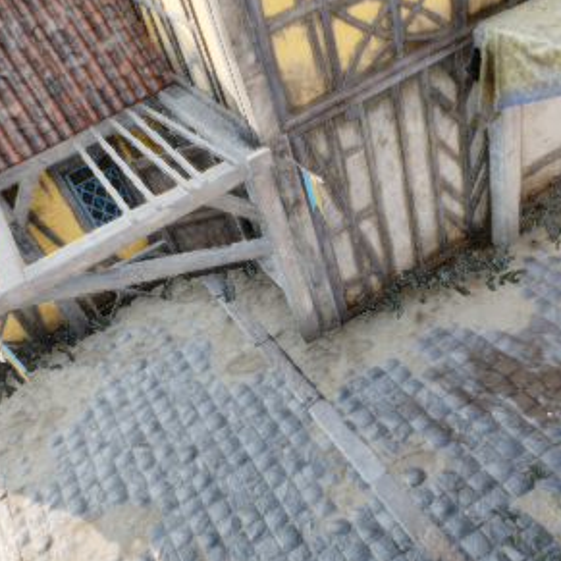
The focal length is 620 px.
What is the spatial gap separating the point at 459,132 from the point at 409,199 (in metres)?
1.01

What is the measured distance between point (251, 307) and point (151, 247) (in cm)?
191

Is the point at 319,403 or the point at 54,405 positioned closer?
the point at 319,403

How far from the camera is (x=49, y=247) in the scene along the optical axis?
367 inches

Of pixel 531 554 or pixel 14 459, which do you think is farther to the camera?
pixel 14 459

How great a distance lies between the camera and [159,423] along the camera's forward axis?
811 cm

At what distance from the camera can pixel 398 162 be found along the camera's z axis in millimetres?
7727

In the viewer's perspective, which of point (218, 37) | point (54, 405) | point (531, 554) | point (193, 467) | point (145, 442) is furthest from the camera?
point (54, 405)

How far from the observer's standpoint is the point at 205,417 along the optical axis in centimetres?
796

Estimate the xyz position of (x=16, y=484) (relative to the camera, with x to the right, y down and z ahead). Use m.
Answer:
(-3.51, 2.75, 7.96)

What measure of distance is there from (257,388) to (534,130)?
201 inches

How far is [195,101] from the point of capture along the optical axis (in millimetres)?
8097

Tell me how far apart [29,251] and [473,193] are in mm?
6246

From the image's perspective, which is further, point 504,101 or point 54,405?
point 54,405

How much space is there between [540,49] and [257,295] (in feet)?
16.4

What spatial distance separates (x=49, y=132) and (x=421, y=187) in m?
4.87

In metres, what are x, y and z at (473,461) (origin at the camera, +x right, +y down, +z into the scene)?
(2.08, 1.98, 6.45)

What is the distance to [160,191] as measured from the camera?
9354mm

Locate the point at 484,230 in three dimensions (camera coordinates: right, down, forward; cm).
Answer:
(296, -67, 904)

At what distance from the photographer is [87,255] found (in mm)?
6308

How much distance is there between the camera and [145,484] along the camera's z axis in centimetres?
739

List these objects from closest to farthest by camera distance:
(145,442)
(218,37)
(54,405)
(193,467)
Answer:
(218,37), (193,467), (145,442), (54,405)

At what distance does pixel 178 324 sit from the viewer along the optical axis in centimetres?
956
